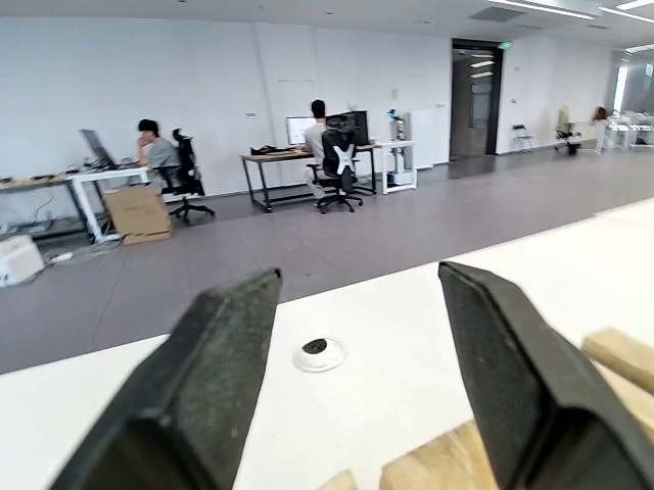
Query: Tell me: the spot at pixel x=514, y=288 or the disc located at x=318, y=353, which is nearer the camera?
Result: spot at pixel x=514, y=288
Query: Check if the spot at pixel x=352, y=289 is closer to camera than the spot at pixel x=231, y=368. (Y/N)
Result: N
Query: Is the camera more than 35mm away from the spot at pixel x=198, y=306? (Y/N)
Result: Y
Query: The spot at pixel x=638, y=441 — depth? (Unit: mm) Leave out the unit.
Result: 44
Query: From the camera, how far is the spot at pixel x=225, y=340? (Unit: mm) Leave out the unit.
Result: 64
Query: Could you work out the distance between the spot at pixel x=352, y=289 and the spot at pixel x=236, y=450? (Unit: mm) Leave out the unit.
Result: 438
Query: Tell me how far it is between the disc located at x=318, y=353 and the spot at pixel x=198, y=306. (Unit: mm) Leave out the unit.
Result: 322
